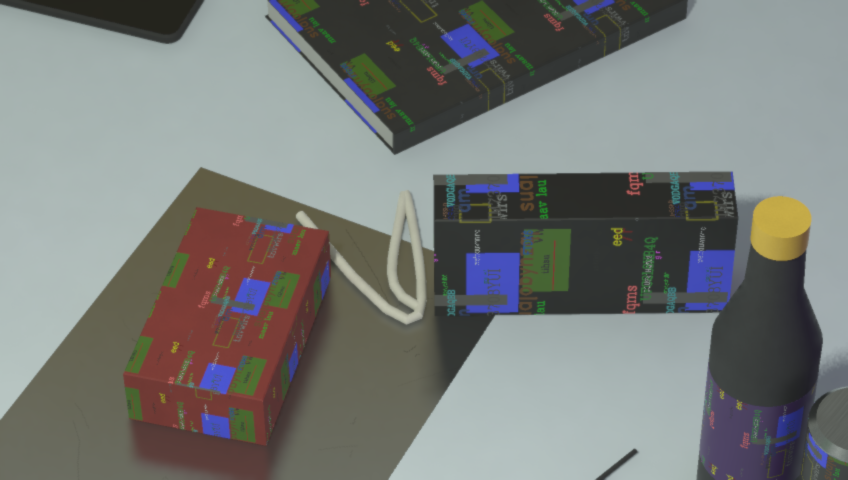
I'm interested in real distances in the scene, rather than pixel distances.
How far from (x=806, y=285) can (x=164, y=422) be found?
405 mm

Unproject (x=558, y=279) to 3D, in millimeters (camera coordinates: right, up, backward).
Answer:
(81, -24, -1638)

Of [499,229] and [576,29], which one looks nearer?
[499,229]

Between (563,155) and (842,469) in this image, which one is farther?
(563,155)

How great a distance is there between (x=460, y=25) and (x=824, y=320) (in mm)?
333

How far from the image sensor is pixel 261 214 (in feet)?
5.651

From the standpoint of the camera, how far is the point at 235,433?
1.590 meters

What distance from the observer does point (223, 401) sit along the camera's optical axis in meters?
1.571

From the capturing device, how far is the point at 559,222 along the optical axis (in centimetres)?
160.2

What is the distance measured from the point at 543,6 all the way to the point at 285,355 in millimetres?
361

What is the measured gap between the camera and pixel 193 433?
1.599 m

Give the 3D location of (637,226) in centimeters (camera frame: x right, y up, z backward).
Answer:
(12.6, 0.8, -160.5)

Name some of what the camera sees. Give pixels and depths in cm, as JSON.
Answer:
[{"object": "bottle", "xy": [763, 357], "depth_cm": 143.8}]

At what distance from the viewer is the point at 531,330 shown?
1.653 meters

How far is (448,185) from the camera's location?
1620mm

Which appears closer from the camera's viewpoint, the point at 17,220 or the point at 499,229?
the point at 499,229

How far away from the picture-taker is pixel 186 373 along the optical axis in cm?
157.6

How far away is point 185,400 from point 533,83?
0.361m
